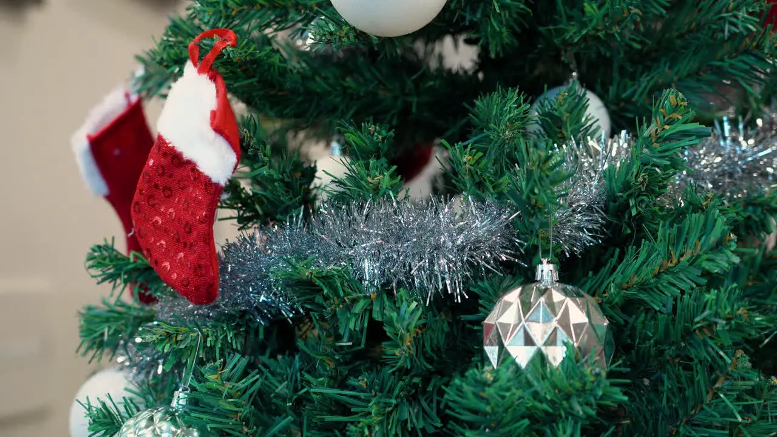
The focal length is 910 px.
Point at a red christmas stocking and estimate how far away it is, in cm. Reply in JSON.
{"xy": [188, 176], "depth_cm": 57.1}
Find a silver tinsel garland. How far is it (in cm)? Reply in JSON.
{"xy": [362, 249], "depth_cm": 53.5}
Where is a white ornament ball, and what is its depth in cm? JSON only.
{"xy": [591, 112], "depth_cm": 61.2}
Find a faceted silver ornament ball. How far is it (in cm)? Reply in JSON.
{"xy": [546, 323], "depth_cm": 48.3}
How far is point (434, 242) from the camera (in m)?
0.53
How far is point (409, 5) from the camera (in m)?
0.52
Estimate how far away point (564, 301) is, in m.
0.49
